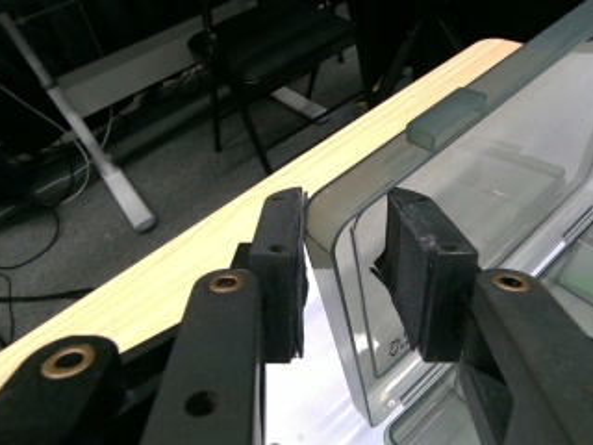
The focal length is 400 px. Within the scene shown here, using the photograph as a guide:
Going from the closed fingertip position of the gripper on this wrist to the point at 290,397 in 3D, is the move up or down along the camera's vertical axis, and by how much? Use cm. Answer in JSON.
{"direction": "down", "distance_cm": 9.1}

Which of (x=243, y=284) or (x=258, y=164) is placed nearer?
(x=243, y=284)

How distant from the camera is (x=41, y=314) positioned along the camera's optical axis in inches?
46.40

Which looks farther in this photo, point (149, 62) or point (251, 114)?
point (251, 114)

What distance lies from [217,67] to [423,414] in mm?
1056

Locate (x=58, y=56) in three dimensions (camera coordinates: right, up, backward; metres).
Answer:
(-0.796, 0.556, -1.385)

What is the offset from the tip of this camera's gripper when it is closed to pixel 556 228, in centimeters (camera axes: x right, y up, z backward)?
(13.3, 0.4, -10.9)

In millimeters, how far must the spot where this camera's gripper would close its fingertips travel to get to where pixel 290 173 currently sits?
286

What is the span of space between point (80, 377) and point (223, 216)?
12.47 inches

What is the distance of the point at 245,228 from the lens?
355 millimetres

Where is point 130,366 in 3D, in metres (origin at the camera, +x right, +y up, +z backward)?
(-0.026, -0.023, -0.066)

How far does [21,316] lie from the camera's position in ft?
3.895

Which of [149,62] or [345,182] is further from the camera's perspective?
[149,62]

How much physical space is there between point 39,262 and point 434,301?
150.6 cm

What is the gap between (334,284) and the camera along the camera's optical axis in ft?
0.333

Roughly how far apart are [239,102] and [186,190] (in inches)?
18.86

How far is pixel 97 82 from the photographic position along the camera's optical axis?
4.456 ft

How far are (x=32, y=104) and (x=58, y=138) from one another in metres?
0.178

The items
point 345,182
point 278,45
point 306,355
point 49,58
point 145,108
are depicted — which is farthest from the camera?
point 145,108

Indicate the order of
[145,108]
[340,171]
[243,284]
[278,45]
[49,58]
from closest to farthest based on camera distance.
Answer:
[243,284]
[340,171]
[278,45]
[49,58]
[145,108]

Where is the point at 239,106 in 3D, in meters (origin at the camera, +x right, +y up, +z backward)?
(-0.148, 0.306, -1.074)

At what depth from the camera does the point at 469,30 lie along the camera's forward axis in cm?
114.8

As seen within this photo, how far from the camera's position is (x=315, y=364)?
23.7 cm

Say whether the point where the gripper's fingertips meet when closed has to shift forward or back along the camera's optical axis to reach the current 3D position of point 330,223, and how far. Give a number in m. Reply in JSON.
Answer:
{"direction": "back", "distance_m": 0.017}

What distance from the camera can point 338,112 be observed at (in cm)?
158.8

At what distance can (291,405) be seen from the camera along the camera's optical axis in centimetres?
22.4

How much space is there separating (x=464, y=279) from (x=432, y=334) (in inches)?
0.53
